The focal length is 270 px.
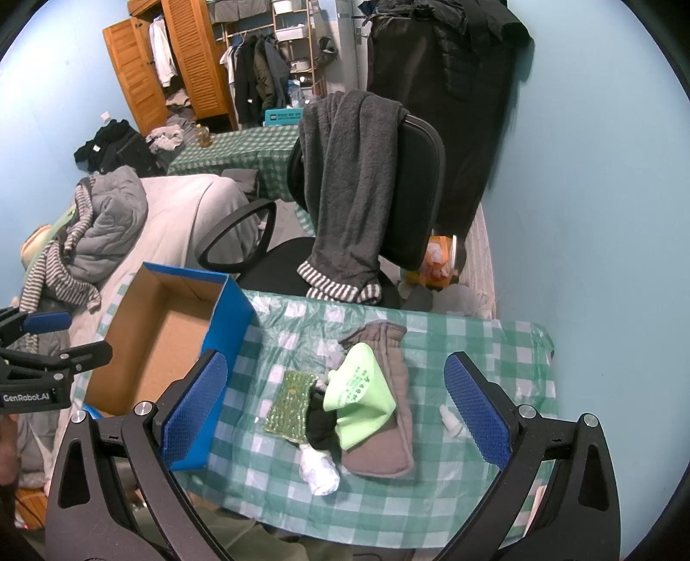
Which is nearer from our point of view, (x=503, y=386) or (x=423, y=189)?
(x=503, y=386)

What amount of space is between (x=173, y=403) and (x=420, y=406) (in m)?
0.366

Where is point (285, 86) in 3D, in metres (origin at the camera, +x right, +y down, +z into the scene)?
(-0.371, -1.486, 1.635)

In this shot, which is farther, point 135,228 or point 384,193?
point 135,228

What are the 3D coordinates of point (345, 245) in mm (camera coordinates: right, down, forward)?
(31, -93, 732)

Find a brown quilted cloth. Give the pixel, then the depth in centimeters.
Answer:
[387, 432], 28.3 centimeters

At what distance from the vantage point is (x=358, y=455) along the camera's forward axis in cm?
28.9

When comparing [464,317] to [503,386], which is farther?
[464,317]

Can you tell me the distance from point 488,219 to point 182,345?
1044 millimetres

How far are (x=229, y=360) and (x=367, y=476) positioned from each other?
27.9 centimetres

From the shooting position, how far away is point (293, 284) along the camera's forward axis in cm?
76.7

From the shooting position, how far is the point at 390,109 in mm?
475

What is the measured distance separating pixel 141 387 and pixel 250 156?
4.819 ft

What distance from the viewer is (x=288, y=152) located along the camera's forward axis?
4.687ft

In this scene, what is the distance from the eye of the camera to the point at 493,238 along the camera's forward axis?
2.688 ft

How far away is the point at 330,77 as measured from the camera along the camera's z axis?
190.5cm

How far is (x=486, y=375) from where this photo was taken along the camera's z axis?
36.0 cm

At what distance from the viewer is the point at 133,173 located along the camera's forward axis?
115.7 centimetres
